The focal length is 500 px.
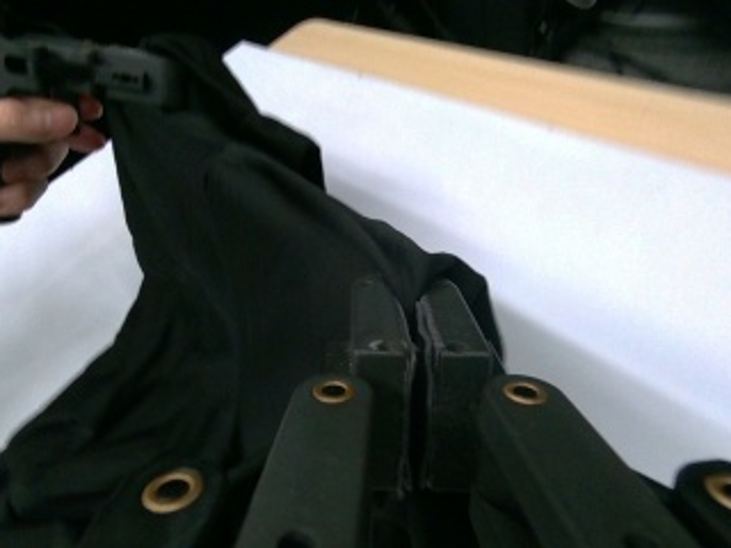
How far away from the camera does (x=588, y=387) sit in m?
0.249

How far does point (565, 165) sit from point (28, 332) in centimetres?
41.6

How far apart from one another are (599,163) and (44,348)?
416 millimetres

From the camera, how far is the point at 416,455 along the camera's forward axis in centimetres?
8.1

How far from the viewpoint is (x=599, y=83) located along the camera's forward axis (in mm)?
416

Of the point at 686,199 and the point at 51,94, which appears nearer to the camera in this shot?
the point at 51,94

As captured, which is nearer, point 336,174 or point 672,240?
point 672,240

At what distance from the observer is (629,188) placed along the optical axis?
31.7 centimetres

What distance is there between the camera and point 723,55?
4.402 ft

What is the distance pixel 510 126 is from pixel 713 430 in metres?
0.244

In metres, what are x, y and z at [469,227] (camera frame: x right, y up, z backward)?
(0.068, 0.031, -0.331)

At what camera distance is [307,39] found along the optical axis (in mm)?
597

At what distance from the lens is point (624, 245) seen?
0.293 m

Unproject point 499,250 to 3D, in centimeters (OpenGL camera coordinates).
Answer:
(8.3, 1.5, -31.3)

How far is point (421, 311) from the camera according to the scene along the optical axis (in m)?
0.095

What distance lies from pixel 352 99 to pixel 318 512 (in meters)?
0.451

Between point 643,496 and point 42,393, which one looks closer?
point 643,496

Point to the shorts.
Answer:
(231, 297)
